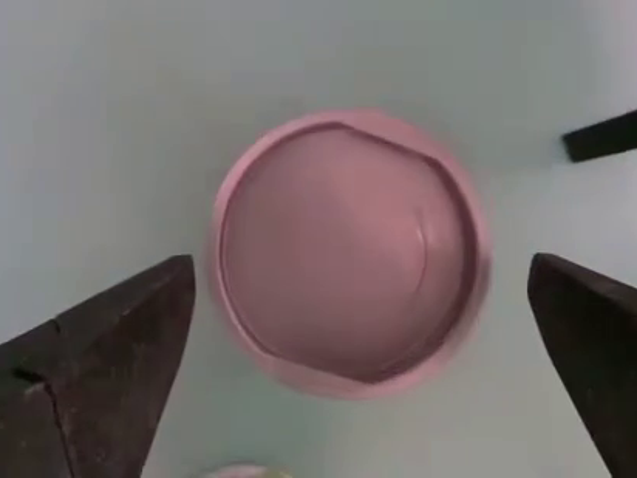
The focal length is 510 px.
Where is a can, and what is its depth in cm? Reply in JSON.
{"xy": [348, 249], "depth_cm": 11.7}
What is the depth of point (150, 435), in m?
0.087
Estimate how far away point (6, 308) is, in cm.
16.3
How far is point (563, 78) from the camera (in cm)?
18.4
